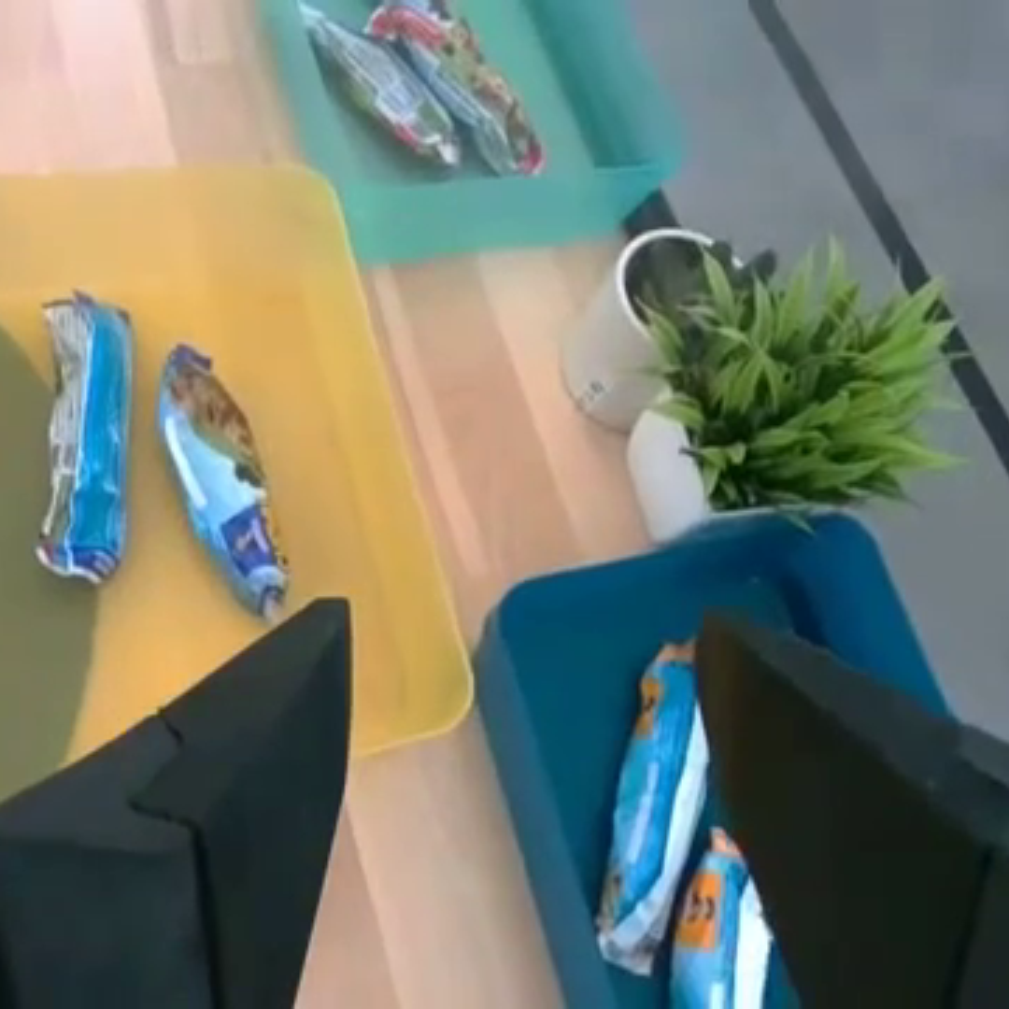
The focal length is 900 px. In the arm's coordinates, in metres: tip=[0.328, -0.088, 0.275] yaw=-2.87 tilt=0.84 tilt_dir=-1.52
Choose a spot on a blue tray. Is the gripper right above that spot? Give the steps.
Blue tray: pixel (581, 626)
Where the gripper would land: (301, 851)
Gap right in the image ≈ 0.121 m
Gap up in the image ≈ 0.100 m
Image right, in the arm's axes = (cos(yaw), sin(yaw)) = (cos(-2.87), sin(-2.87)) = (-0.963, -0.268)
Image up, in the arm's axes = (-sin(yaw), cos(yaw)) = (0.268, -0.963)
Move = gap right · image right + gap up · image up = 0.121 · (-0.963, -0.268) + 0.100 · (0.268, -0.963) = (-0.090, -0.129) m
New position = tip + move = (0.328, -0.088) + (-0.090, -0.129) = (0.238, -0.217) m
Distance to move = √((-0.090)² + (-0.129)²) = 0.157 m
Lined up (within 0.02 m)? 0.157 ≥ 0.02, so no
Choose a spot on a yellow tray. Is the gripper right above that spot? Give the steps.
Yellow tray: pixel (46, 657)
Where the gripper would land: (301, 851)
Gap right in the image ≈ -0.107 m
Gap up in the image ≈ 0.070 m
Image right, in the arm's axes = (cos(yaw), sin(yaw)) = (cos(-2.87), sin(-2.87)) = (-0.963, -0.268)
Image up, in the arm's axes = (-sin(yaw), cos(yaw)) = (0.268, -0.963)
Move = gap right · image right + gap up · image up = -0.107 · (-0.963, -0.268) + 0.070 · (0.268, -0.963) = (0.122, -0.039) m
New position = tip + move = (0.328, -0.088) + (0.122, -0.039) = (0.450, -0.127) m
Distance to move = √(0.122² + (-0.039)²) = 0.128 m
Lined up (within 0.02 m)? 0.128 ≥ 0.02, so no
